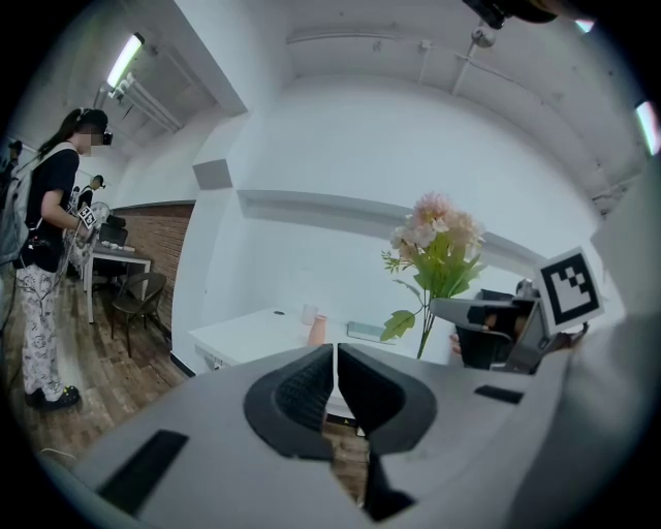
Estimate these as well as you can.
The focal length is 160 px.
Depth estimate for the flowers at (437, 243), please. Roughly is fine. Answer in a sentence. The flowers at (437, 243) lies at roughly 181 mm from the camera.
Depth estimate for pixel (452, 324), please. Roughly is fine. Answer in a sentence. Pixel (452, 324) lies at roughly 809 mm from the camera.
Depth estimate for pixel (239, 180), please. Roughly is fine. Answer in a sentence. Pixel (239, 180) lies at roughly 943 mm from the camera.
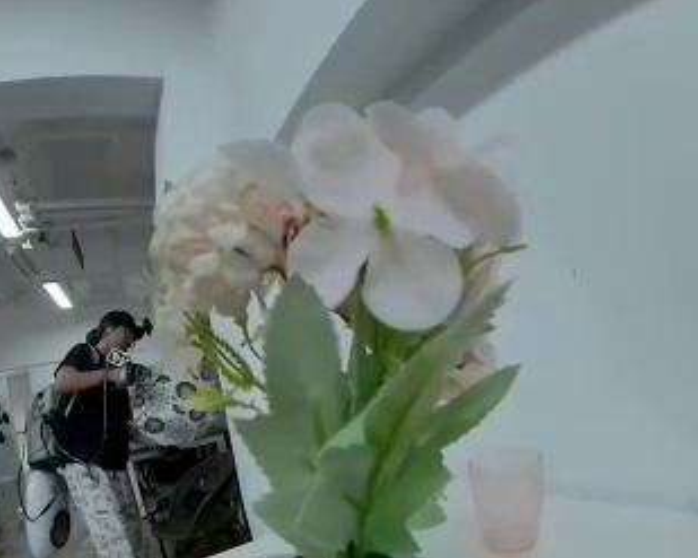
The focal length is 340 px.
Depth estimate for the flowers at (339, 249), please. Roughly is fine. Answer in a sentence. The flowers at (339, 249) lies at roughly 91 mm from the camera.
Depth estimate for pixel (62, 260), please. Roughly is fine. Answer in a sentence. Pixel (62, 260) lies at roughly 3498 mm from the camera.
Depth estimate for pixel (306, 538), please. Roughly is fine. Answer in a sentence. Pixel (306, 538) lies at roughly 75 mm from the camera.
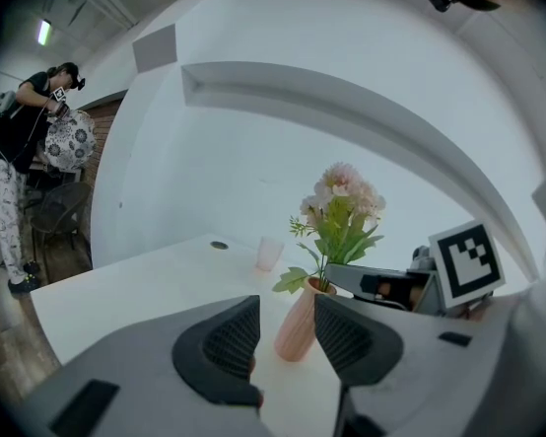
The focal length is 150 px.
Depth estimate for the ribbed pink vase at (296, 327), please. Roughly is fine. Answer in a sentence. The ribbed pink vase at (296, 327) lies at roughly 179 mm from the camera.
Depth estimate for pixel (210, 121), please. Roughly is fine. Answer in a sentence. Pixel (210, 121) lies at roughly 637 mm from the camera.
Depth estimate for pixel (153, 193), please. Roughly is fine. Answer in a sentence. Pixel (153, 193) lies at roughly 681 mm from the camera.
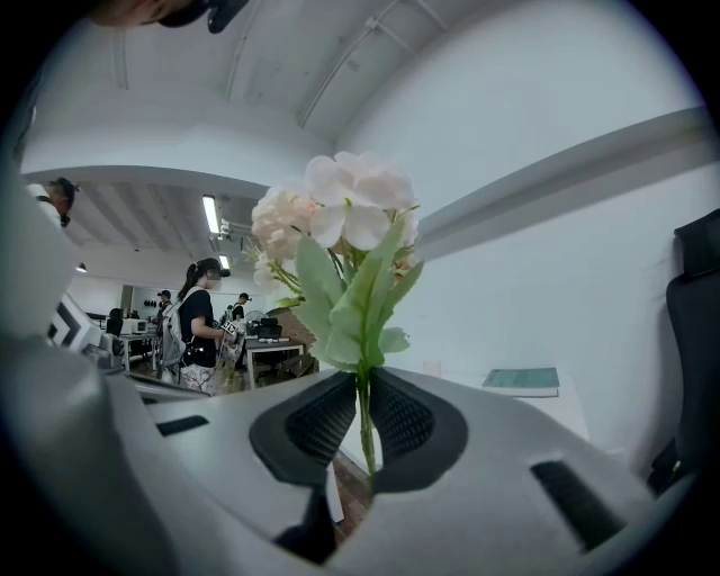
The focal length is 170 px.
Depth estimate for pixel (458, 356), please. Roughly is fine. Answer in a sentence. Pixel (458, 356) lies at roughly 688 mm from the camera.
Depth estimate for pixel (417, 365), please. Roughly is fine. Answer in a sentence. Pixel (417, 365) lies at roughly 861 mm from the camera.
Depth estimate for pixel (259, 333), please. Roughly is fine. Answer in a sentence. Pixel (259, 333) lies at roughly 3019 mm from the camera.
